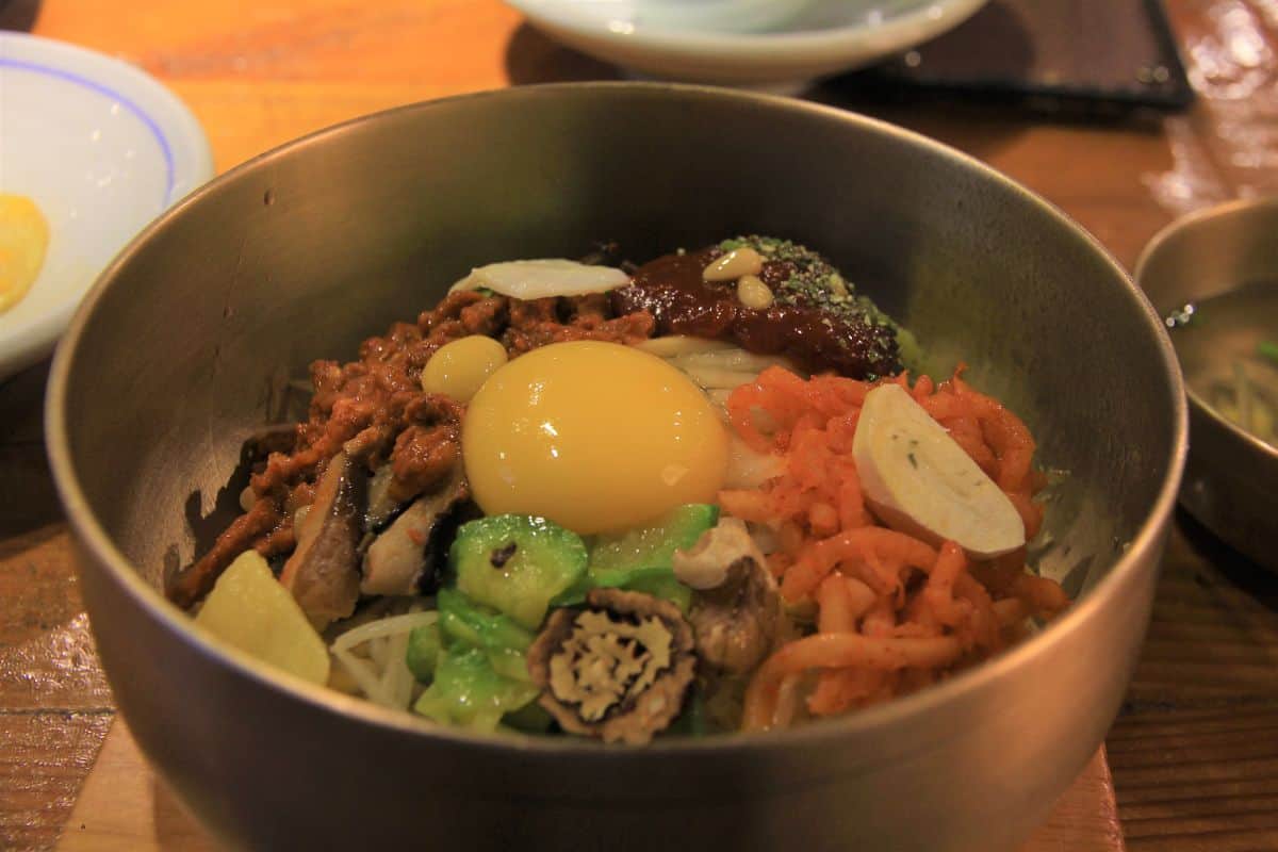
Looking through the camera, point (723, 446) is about 23 centimetres away.
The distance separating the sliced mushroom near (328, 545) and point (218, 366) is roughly 5 centimetres.
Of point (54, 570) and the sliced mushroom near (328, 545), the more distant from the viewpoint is point (54, 570).
